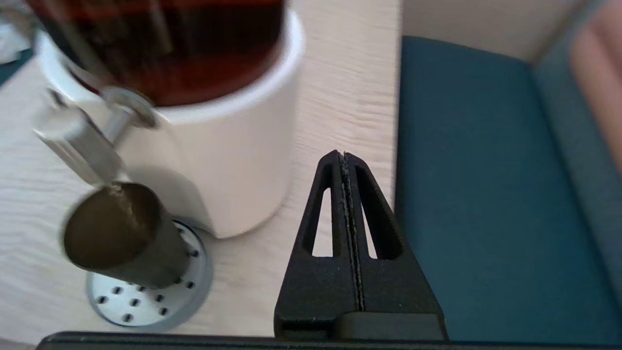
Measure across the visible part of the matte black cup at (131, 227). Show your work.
Real size ~ 7.6 cm
Endpoints: (117, 278), (143, 186)
Size in pixels = sqrt((143 - 117)**2 + (278 - 186)**2) = 96 px
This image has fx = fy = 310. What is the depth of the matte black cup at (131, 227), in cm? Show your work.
Depth = focal length * real size / size in pixels = 310 * 7.6 / 96 = 24.5 cm
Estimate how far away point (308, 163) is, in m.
0.477
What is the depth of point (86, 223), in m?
0.258
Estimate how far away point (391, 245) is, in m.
0.090
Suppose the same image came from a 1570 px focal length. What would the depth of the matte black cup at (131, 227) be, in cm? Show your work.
Depth = focal length * real size / size in pixels = 1570 * 7.6 / 96 = 124.3 cm
